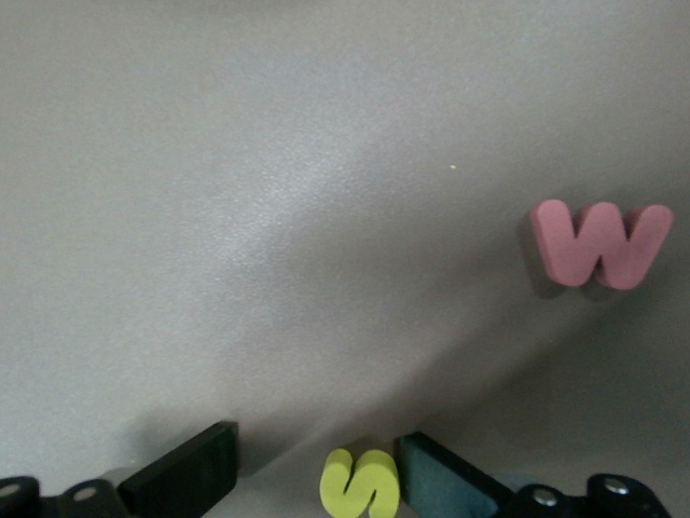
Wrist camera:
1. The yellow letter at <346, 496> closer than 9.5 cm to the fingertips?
yep
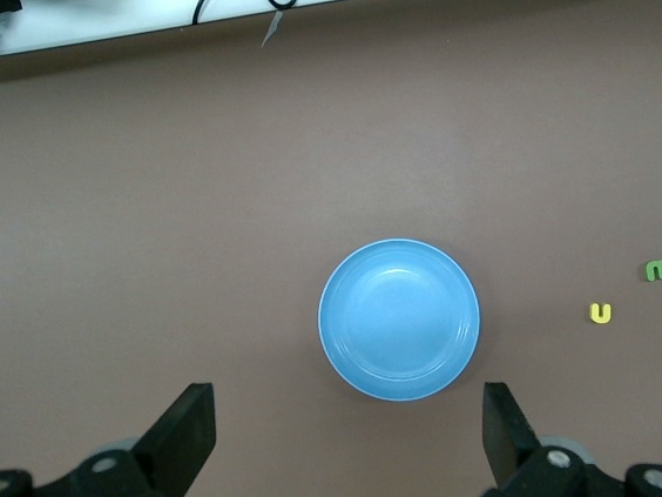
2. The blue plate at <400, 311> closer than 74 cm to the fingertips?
yep
